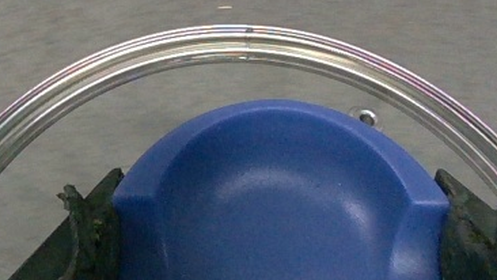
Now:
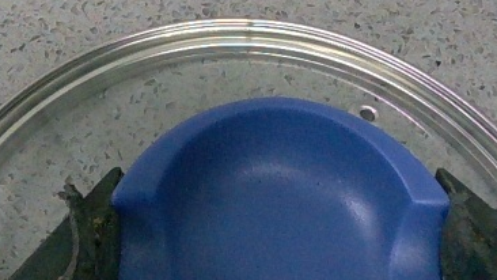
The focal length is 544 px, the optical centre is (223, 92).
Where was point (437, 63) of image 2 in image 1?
hidden
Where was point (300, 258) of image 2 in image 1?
moved
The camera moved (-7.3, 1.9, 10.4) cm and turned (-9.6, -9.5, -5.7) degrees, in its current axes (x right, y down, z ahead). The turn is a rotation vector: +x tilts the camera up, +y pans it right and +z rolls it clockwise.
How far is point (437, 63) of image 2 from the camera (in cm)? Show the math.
Same point in image 1: hidden, so can't triangulate
Estimated depth ≈ 16.3 cm
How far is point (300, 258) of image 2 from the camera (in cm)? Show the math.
Same point in image 1: it moved, so can't triangulate
Estimated depth ≈ 8.8 cm
